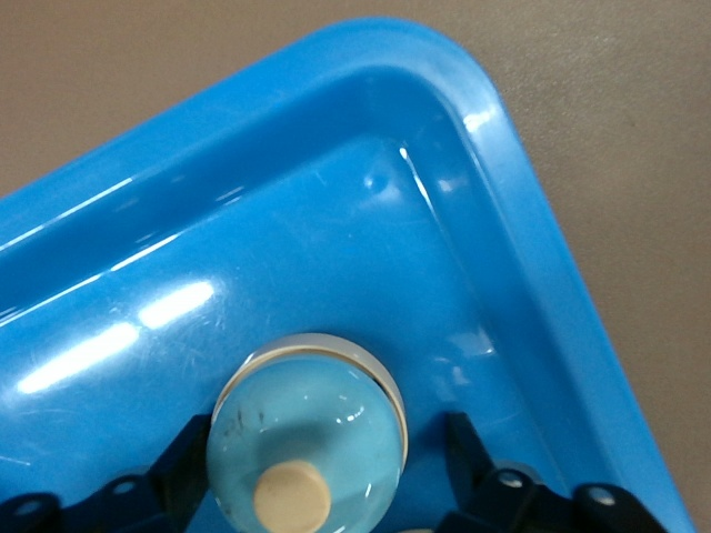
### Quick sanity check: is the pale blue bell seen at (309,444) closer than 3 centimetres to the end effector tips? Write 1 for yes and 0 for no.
0

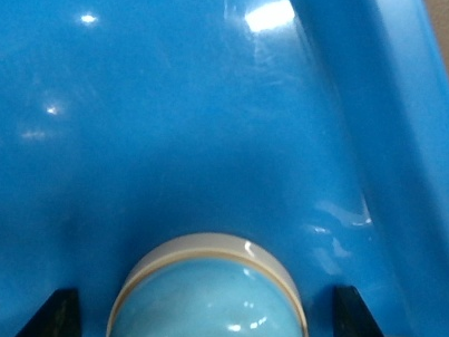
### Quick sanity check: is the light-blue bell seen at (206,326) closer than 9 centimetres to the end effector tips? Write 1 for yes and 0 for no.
1

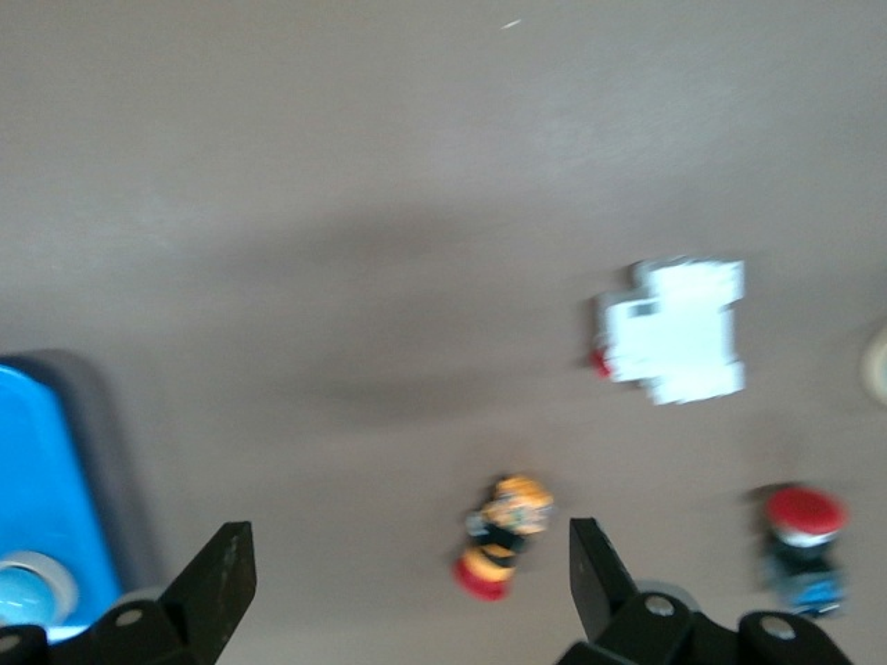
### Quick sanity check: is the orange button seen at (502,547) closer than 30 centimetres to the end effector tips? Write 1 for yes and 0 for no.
1

